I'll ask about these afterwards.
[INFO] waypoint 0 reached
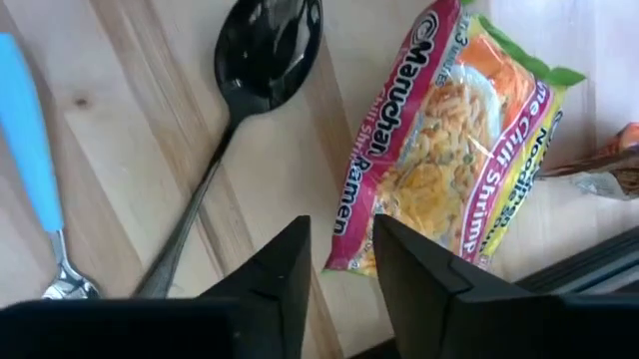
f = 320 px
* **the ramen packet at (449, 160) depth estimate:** 14.2 centimetres
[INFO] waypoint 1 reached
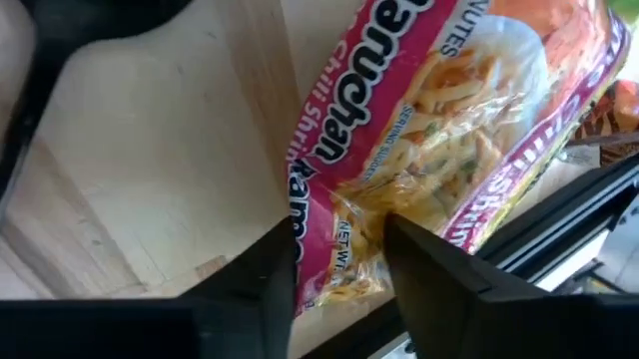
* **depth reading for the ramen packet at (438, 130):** 8.2 centimetres
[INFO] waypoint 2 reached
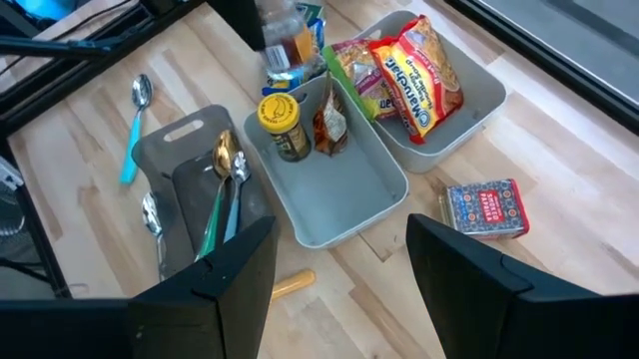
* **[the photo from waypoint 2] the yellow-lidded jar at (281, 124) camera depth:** 36.8 centimetres
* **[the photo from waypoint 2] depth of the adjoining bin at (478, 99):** 42.3 centimetres
